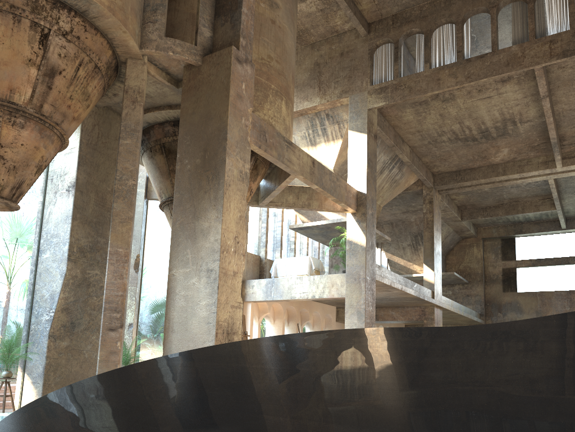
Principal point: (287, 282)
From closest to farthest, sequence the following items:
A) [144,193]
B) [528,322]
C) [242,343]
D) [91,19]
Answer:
1. [528,322]
2. [242,343]
3. [91,19]
4. [144,193]

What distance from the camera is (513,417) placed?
550 mm

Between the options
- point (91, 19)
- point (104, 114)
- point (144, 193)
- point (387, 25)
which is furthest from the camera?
point (387, 25)

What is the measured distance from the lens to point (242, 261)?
7948 millimetres

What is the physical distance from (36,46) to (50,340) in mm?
5000

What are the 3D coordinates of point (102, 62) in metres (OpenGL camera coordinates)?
(-2.98, 3.54, -7.94)

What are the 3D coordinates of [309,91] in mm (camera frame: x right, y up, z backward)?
(704, 6045, -15656)

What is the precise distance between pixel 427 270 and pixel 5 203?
16.1 meters

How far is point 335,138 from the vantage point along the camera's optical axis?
1599cm

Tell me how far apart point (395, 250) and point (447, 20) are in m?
14.6

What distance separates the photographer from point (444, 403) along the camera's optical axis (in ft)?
2.06

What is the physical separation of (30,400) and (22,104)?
17.3 ft

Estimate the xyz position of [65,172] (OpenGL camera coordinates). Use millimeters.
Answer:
(-4345, 2163, -9679)

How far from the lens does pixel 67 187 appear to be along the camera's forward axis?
377 inches

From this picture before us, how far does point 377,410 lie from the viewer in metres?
0.63

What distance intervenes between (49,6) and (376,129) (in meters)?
10.1

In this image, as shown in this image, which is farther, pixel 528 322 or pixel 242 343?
pixel 242 343

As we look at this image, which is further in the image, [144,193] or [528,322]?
[144,193]

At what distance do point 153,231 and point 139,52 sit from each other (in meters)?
47.6

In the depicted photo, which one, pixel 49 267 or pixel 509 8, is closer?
pixel 49 267

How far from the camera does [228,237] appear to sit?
7679 millimetres

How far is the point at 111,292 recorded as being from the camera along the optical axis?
7659mm

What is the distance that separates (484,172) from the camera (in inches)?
771
